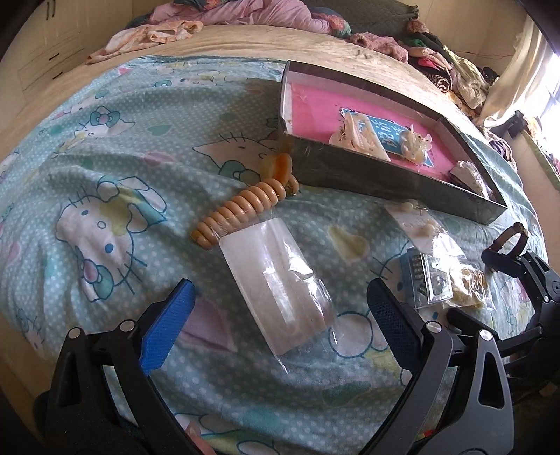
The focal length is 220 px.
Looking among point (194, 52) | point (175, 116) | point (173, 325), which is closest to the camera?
point (173, 325)

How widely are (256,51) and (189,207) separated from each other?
482 mm

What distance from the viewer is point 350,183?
0.155 meters

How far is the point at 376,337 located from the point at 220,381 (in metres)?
0.095

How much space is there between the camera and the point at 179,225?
0.403 feet

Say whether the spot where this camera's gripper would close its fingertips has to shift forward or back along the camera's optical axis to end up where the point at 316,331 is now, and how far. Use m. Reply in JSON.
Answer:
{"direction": "back", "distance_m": 0.030}

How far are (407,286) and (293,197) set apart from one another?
106 millimetres

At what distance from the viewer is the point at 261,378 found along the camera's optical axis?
93 millimetres

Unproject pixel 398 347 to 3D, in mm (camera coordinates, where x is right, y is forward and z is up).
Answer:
(50, 70, -53)

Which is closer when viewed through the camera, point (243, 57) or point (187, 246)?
point (187, 246)

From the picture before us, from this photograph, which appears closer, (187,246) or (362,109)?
(187,246)

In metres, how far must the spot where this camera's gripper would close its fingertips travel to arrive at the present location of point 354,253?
0.053

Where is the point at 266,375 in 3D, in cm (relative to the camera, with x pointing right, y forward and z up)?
(-0.7, 9.3, -8.0)

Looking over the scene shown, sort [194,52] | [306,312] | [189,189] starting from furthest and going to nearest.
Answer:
[194,52]
[189,189]
[306,312]

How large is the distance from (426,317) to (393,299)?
0.077 metres

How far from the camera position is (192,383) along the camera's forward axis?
0.282 feet

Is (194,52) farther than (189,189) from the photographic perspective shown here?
Yes

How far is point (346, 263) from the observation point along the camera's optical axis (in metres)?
0.133

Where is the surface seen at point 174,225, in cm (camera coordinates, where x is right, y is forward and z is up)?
(-6.5, 12.3, -0.1)

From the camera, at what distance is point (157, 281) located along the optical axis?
0.107m

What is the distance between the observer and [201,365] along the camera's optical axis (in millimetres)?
92

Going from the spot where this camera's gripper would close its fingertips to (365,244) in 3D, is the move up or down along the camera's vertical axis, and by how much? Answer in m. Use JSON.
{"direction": "up", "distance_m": 0.020}

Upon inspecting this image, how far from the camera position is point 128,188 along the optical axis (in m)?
0.124

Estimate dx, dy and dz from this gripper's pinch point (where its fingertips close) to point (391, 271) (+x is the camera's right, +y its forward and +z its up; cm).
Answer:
(8.0, 0.5, 0.0)

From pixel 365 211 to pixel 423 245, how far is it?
2.17 inches

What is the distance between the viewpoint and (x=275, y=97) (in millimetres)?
234

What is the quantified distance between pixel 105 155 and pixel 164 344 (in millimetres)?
162
